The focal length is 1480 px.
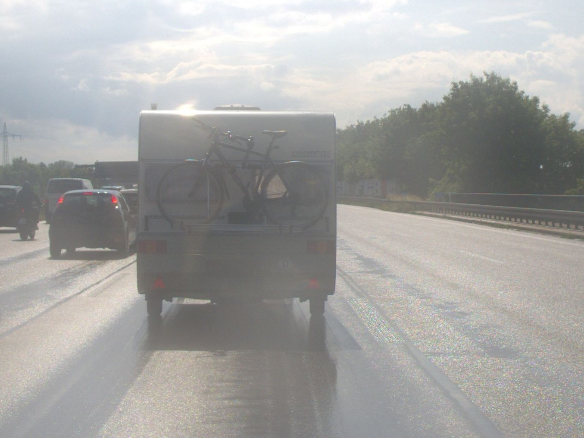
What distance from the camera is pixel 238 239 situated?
50.8 feet

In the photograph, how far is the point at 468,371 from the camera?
481 inches

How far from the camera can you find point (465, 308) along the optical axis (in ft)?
61.3

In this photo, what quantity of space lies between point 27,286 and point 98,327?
21.1 feet

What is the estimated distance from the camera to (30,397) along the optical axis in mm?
10759

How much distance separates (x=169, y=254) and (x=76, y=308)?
3.39 metres

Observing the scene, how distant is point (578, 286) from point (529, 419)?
13.3m

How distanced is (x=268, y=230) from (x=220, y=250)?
2.20ft

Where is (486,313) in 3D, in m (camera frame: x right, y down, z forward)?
(2.36, 1.13, 17.94)

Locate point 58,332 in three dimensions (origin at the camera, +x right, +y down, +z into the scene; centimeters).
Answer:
(-244, 118, 1540)

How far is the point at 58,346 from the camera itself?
1404cm

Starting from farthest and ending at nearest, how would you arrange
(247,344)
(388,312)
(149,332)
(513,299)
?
(513,299) → (388,312) → (149,332) → (247,344)

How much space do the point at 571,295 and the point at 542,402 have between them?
10412 mm

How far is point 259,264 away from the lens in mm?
15519

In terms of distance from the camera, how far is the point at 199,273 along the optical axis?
15516mm

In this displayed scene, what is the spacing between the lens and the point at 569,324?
1667 cm

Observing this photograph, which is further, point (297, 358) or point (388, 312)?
point (388, 312)

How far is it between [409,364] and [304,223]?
323 centimetres

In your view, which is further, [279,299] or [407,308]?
[407,308]

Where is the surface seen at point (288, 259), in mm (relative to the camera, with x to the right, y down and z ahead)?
(-42, 425, 15516)

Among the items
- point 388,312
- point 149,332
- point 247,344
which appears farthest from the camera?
point 388,312

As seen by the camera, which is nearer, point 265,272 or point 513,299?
point 265,272

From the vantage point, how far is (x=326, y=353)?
1570cm
